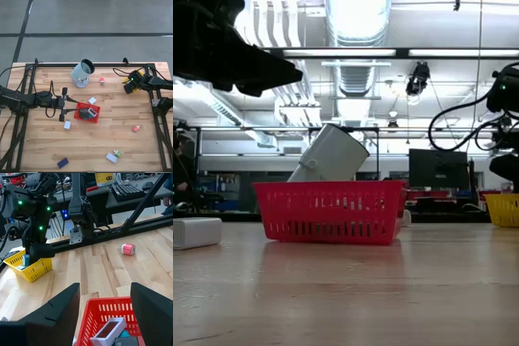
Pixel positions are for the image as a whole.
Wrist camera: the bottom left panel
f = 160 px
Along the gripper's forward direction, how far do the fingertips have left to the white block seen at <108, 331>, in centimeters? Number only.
9.9
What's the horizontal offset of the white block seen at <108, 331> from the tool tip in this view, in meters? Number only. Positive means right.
0.015
